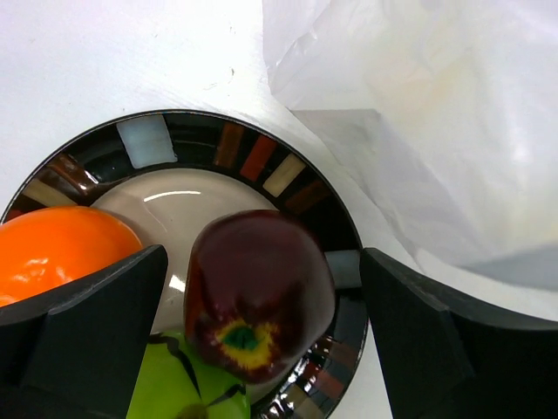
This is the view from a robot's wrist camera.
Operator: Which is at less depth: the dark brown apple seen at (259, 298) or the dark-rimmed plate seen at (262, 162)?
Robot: the dark brown apple
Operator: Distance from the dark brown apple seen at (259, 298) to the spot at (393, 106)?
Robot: 15.6cm
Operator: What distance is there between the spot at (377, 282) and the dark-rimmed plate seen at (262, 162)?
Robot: 10.3cm
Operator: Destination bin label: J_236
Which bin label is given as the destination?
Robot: J_236
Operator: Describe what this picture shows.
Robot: A gripper's two dark fingers reach over a patterned dish holding a dark red fruit, an orange item and a green item, with a whitish plastic bag nearby on a white surface.
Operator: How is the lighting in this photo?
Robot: The scene is brightly lit, with the white surface looking washed out and shiny reflections on the dish.
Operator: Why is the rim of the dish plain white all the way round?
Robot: It isn't; the rim is dark with coloured rectangular blocks on it.
